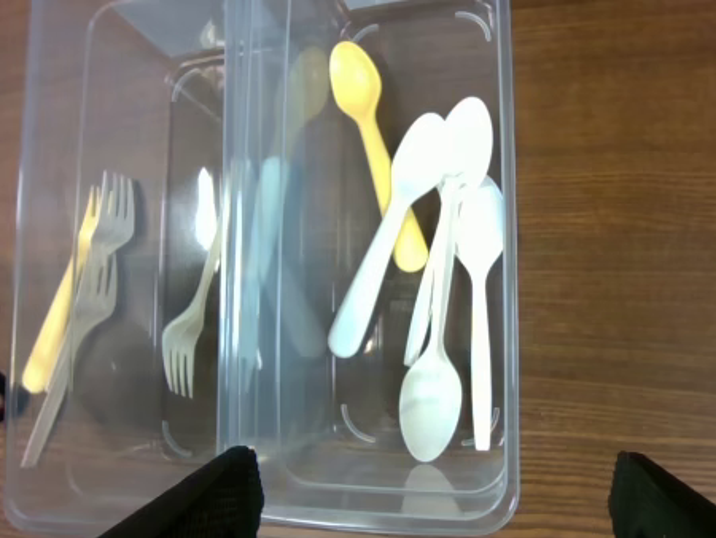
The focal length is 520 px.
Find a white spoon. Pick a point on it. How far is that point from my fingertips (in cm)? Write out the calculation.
Where the fingertips would meet: at (433, 474), depth ≈ 9.5 cm
White spoon: at (419, 161), depth ≈ 31.3 cm
Forward = object depth − fingertip depth = 31.3 − 9.5 = 21.8 cm
Right of the fingertips ≈ -0.9 cm
Down from the fingertips ≈ -11.0 cm
Straight-line distance = √(forward² + right² + down²) = √(21.8² + (-0.9)² + (-11.0)²) = 24.4 cm
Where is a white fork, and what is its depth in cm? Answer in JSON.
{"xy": [97, 284], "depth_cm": 37.8}
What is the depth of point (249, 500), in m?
0.091
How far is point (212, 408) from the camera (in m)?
0.349
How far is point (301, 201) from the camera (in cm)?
35.3
